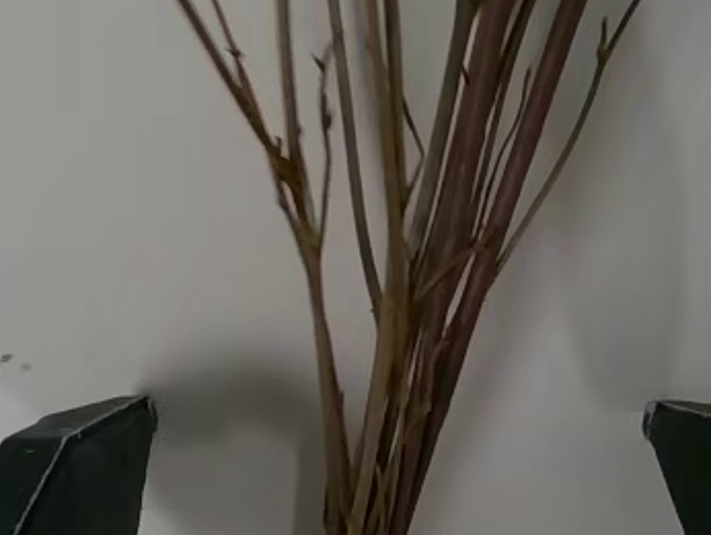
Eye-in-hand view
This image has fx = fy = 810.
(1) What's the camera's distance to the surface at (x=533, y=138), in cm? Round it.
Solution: 10 centimetres
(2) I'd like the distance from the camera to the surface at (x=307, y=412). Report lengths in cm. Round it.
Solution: 11 centimetres
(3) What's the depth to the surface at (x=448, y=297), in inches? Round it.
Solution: 4 inches
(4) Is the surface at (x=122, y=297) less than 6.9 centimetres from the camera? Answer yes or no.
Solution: no
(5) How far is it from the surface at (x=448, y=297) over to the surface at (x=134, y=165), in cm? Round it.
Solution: 4 centimetres
